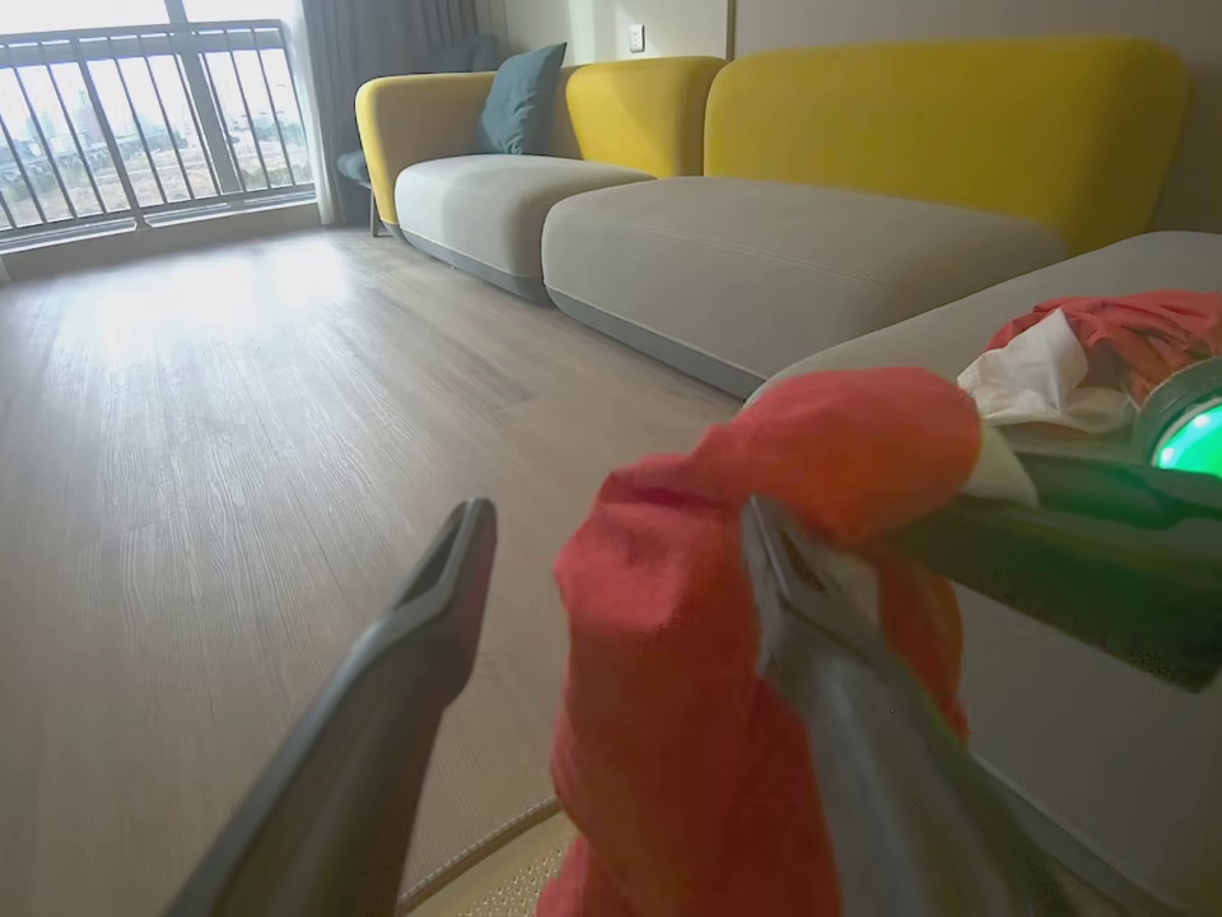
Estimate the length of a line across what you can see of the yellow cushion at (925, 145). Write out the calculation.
True span ≈ 110.5 cm
Endpoints: (705, 145), (1175, 145)
Apparent span = 1175 − 705 = 470 px
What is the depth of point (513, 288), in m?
1.92
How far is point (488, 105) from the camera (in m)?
2.48
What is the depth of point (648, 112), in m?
1.92
